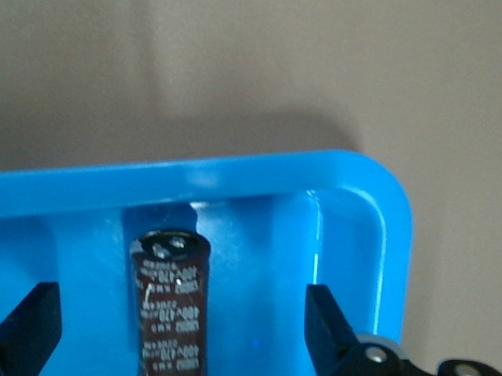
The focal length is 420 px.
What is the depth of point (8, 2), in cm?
13.9
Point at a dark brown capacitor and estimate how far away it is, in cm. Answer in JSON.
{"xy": [171, 318], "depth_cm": 14.6}
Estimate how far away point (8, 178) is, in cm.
12.1
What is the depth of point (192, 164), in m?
0.132
